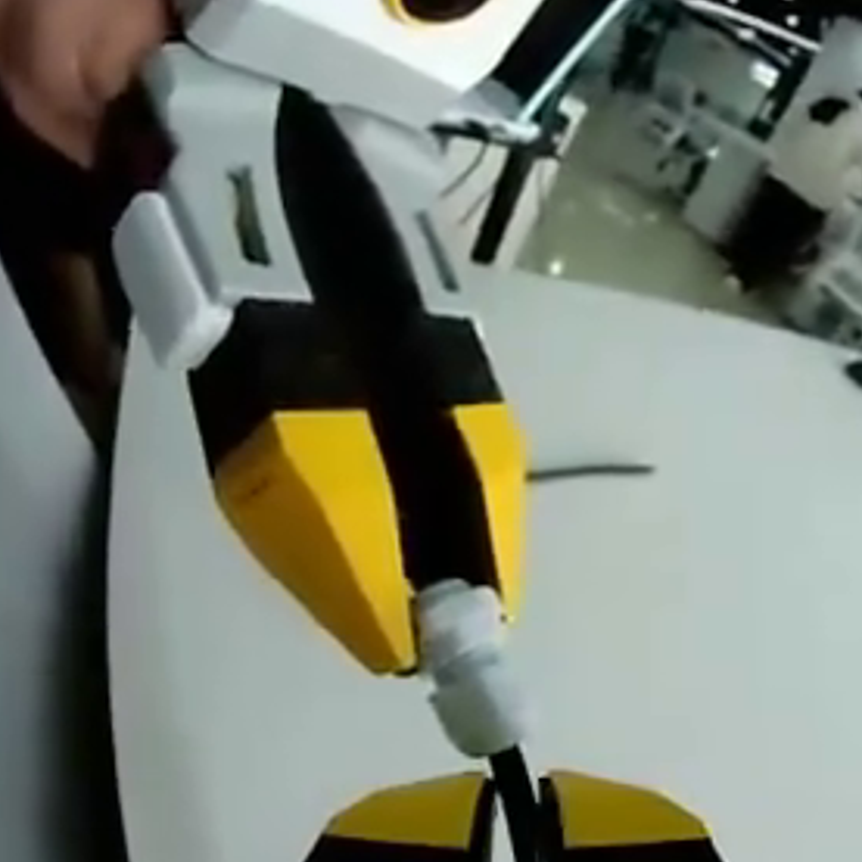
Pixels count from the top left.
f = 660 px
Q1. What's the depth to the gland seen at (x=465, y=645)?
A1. I'd say 10.9 centimeters.

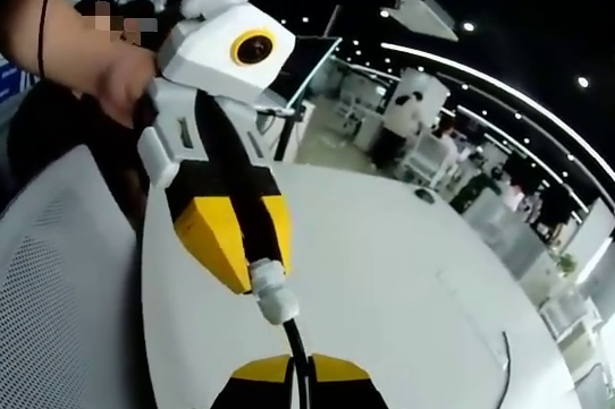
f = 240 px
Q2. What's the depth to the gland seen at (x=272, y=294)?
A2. I'd say 10.5 centimeters.

